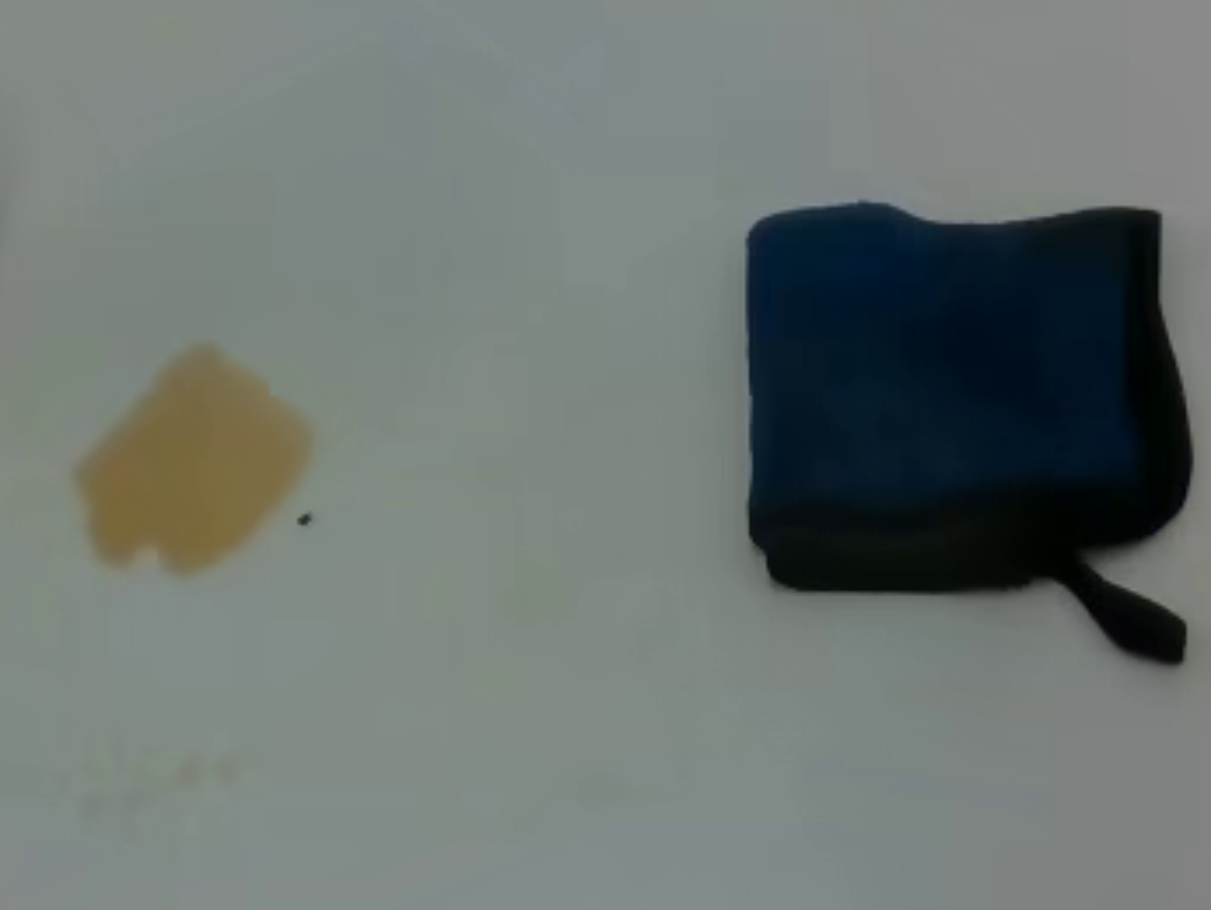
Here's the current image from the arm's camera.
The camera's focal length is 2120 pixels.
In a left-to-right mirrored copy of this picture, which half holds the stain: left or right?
right

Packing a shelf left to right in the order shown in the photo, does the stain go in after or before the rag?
before

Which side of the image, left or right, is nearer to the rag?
right

